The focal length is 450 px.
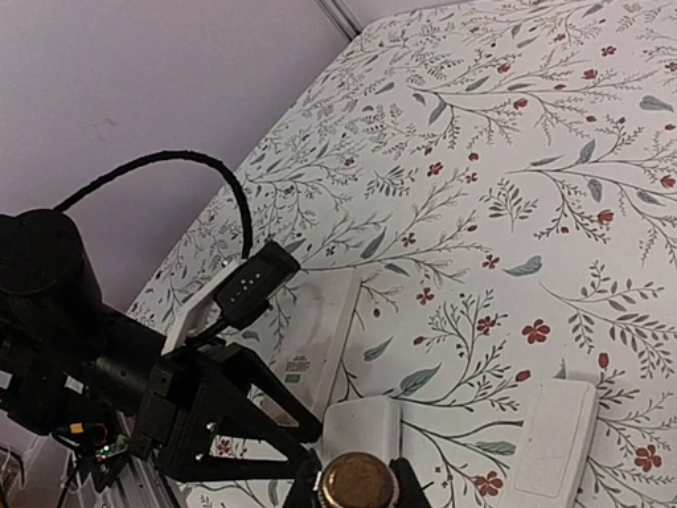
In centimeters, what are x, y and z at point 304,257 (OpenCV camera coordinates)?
(-3.4, 0.3, 44.9)

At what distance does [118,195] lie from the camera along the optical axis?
65.0 cm

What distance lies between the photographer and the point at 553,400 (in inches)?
8.10

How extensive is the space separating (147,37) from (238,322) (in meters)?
0.573

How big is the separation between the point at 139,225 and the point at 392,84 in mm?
446

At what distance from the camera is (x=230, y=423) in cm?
26.5

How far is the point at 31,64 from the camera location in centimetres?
51.6

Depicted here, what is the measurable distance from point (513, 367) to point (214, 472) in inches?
7.29

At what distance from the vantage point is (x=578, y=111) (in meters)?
0.333

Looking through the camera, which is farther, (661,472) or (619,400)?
(619,400)

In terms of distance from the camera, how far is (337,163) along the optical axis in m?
0.518

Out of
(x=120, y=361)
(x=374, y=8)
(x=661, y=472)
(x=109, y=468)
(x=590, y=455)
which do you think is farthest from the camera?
(x=374, y=8)

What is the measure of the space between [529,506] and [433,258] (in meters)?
0.203

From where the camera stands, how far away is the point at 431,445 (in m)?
0.255

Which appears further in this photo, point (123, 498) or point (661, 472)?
point (123, 498)

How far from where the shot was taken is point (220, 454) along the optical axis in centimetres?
35.7

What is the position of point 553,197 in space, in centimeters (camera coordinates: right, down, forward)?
(15.7, -4.1, 30.3)

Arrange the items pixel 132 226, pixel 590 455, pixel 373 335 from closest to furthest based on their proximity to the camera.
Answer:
1. pixel 590 455
2. pixel 373 335
3. pixel 132 226

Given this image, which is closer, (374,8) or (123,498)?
(123,498)

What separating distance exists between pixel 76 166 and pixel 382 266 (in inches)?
20.12

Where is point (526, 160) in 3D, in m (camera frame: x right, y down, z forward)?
(0.153, -0.076, 0.340)

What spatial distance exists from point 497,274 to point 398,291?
8.1 centimetres

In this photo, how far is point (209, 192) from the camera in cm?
74.1
